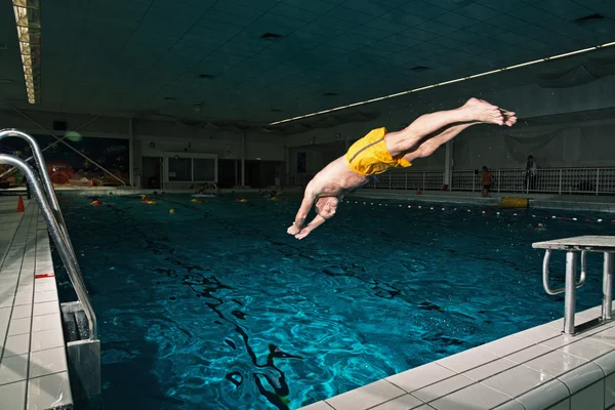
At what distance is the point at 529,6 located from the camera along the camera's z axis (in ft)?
22.8

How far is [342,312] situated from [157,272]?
2.75 m

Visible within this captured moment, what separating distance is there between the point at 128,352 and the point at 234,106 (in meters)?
14.7

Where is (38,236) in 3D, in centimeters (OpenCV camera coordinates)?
(-405, 47, 596)

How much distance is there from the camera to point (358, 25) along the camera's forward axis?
7941mm

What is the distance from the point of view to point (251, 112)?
1811 centimetres

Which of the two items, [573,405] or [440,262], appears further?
[440,262]

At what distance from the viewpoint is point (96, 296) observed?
4246 mm

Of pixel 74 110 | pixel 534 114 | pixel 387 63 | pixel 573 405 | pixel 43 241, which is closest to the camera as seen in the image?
pixel 573 405

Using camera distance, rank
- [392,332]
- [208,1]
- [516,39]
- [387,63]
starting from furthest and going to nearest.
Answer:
[387,63], [516,39], [208,1], [392,332]

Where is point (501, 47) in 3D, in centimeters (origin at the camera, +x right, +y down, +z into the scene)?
(449, -364, 916)

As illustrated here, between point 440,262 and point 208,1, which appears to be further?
point 208,1

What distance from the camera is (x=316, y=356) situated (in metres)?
3.04

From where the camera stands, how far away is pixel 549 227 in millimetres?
9328

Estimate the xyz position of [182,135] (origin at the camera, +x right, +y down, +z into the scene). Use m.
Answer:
(-7.17, -3.98, 22.81)

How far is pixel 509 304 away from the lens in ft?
13.4

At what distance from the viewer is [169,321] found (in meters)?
3.64

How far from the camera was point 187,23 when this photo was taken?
8.02 m

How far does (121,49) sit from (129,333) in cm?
860

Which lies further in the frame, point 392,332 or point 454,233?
point 454,233

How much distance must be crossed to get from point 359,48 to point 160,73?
6133 millimetres

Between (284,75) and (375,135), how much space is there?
10.9 m

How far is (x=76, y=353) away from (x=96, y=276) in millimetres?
3153
